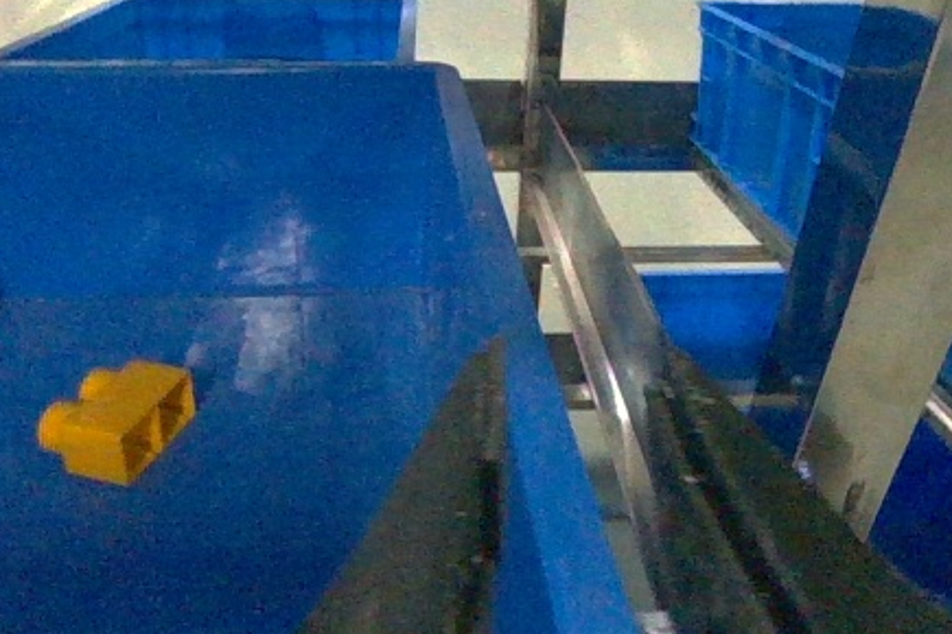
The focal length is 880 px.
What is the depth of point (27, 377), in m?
0.538
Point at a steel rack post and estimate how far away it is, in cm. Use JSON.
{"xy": [935, 84], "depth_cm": 21.6}
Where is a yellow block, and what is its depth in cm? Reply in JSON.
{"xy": [121, 418], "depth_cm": 45.2}
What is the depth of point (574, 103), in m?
1.083
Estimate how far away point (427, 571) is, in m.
0.068
